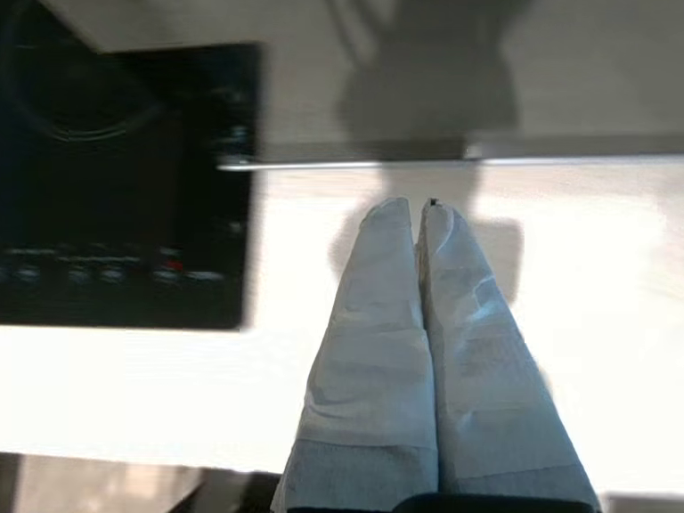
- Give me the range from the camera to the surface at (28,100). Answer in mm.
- 544 mm
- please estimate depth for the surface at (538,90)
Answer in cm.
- 28.7 cm
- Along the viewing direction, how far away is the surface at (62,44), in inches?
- 21.6 in
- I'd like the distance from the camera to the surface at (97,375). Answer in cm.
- 47.6 cm
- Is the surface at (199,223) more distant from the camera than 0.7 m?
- no
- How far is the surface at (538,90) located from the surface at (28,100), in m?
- 0.476 m
